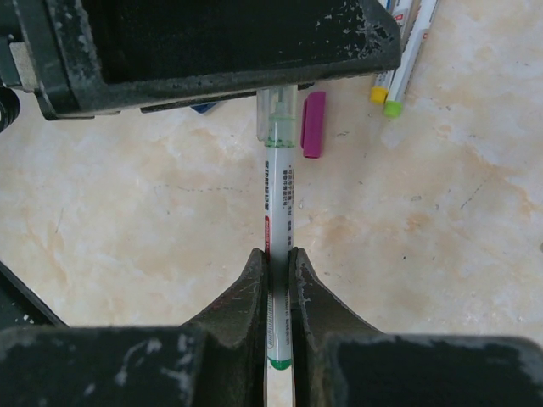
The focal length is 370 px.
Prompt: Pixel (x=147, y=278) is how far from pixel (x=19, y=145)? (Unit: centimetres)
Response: Around 16.4 cm

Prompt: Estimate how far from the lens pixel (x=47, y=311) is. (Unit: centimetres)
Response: Around 29.4 cm

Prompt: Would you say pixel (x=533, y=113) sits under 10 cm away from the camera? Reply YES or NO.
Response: NO

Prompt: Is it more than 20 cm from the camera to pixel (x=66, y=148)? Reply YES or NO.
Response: YES

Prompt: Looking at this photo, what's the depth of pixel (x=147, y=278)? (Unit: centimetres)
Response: Around 26.9 cm

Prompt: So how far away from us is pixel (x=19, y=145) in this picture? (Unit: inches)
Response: Around 12.4 in

